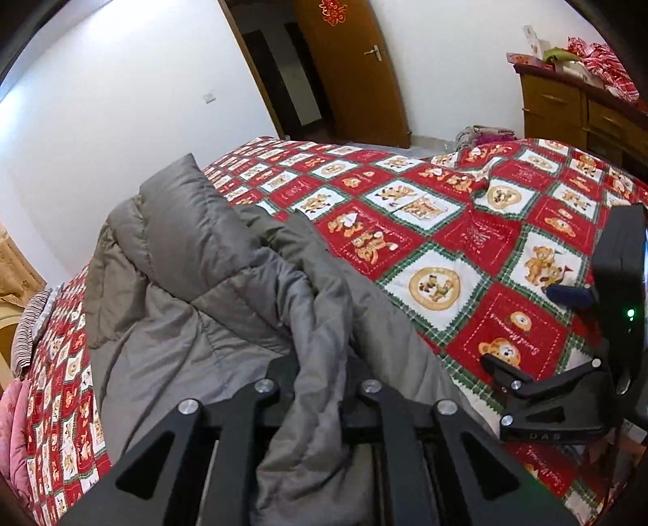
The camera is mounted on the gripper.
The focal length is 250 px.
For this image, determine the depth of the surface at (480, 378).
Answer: 14.7 cm.
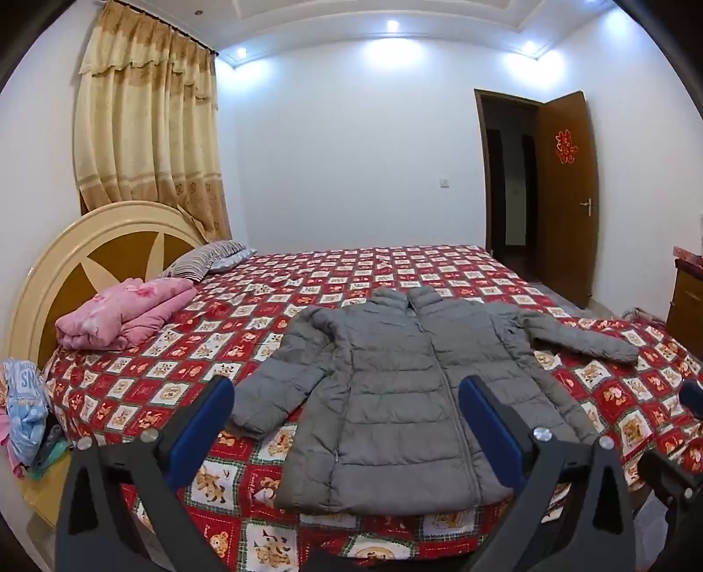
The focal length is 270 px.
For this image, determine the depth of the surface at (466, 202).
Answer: 233.4 cm.
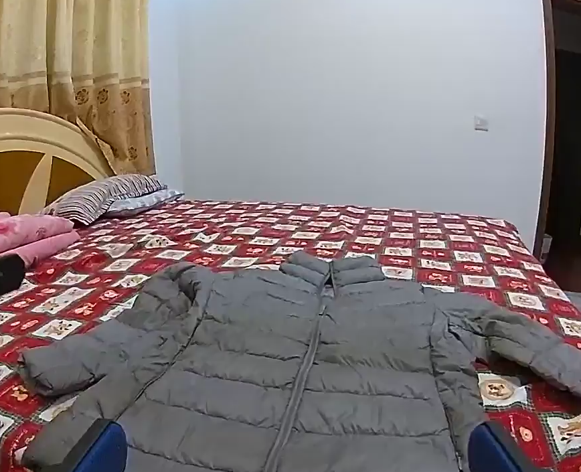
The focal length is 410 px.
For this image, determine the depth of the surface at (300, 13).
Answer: 249.3 cm.
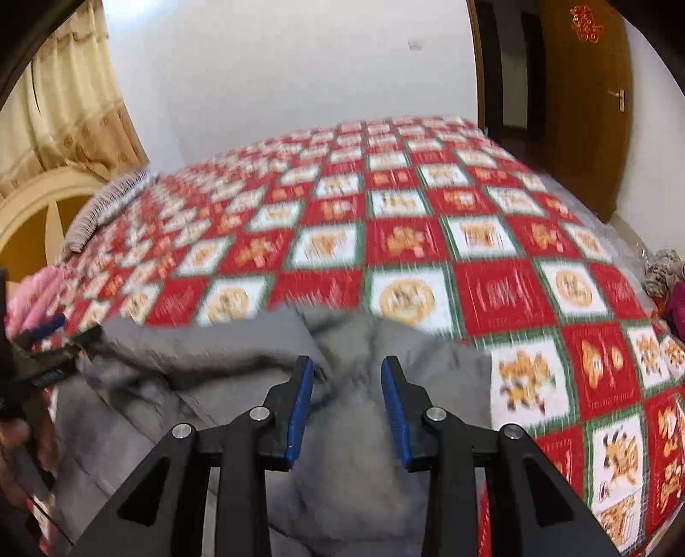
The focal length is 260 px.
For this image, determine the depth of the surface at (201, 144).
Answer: 171.7 cm.
